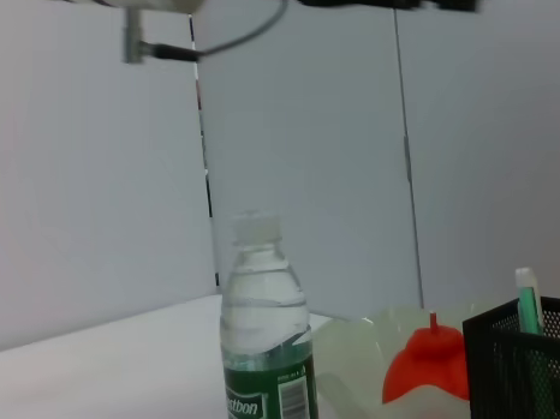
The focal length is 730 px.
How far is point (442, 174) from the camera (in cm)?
72.2
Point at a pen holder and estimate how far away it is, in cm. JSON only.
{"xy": [558, 373], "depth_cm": 39.1}
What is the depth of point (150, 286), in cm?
100.1
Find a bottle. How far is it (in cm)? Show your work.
Location: (266, 346)
Opposite edges: (220, 321), (307, 314)
Apparent span = sqrt((307 - 220)^2 + (321 - 314)^2) = 87 px
True span ≈ 5.8 cm
Depth = focal length * true span / apparent span = 730 * 5.8 / 87 = 48.7 cm
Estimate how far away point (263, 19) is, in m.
0.92
